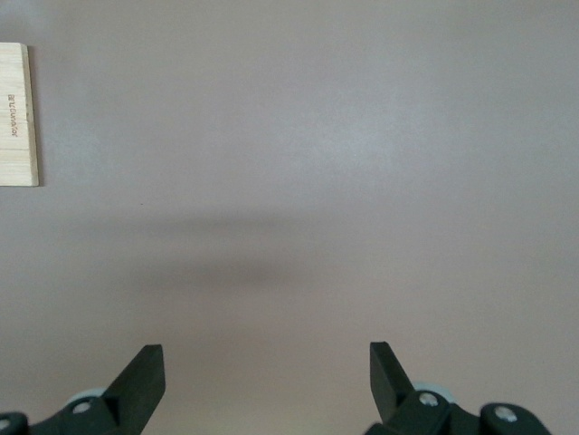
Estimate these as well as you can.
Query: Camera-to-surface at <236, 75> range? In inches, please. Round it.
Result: The depth is 23 inches.
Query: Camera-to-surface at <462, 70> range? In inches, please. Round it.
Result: The depth is 23 inches.
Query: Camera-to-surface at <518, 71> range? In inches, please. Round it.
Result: The depth is 23 inches.
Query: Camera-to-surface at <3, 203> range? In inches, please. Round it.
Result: The depth is 25 inches.
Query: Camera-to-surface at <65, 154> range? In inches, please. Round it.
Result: The depth is 24 inches.
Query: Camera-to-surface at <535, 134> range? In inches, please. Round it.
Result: The depth is 23 inches.
